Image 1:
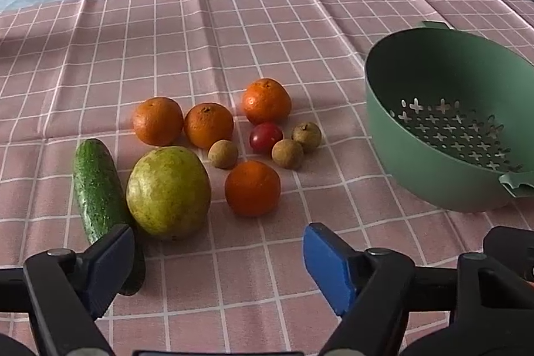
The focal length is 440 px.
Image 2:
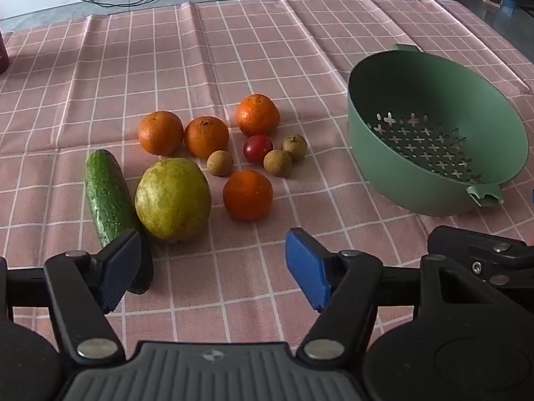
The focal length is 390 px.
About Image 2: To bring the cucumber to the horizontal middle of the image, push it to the right.
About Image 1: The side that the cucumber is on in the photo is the left.
